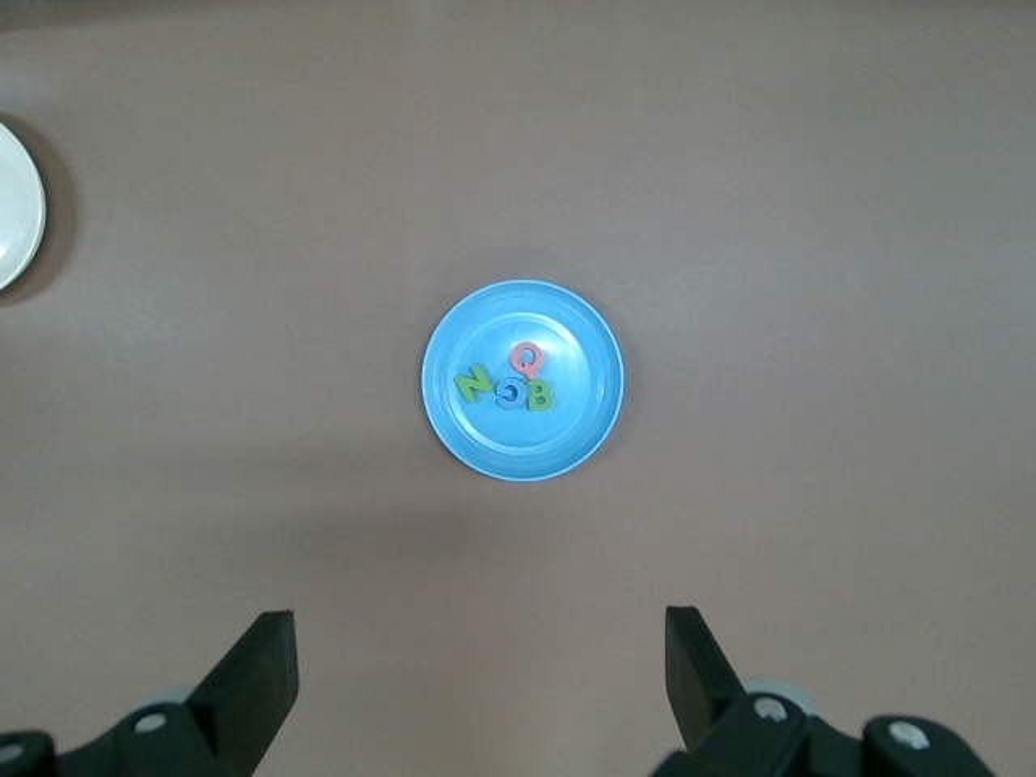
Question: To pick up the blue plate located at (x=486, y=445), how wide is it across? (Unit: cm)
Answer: ~19.8 cm

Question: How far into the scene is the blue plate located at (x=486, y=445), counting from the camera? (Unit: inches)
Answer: ~24.8 in

